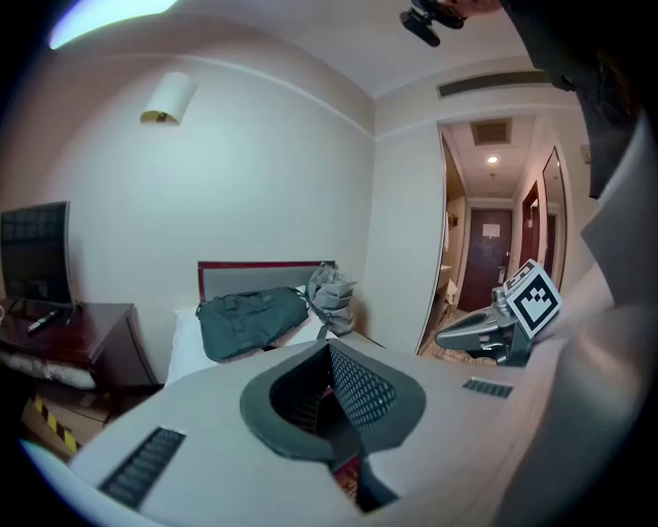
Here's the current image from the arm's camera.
> What's the camera's distance to point 429,262 (m)?
Estimated at 1.063 m.
> Depth estimate for the headboard at 267,270, please. In m, please.
That's 0.875 m.
> Taking depth into account, what's the distance between point 357,375 and the headboard at 267,270 (m)?
Straight line: 0.872 m.
> Depth estimate for point 457,243, please. In m, please.
Its depth is about 2.127 m.
> Which is further into the scene, point 434,259 or point 350,201?
Point 350,201 sits farther back.
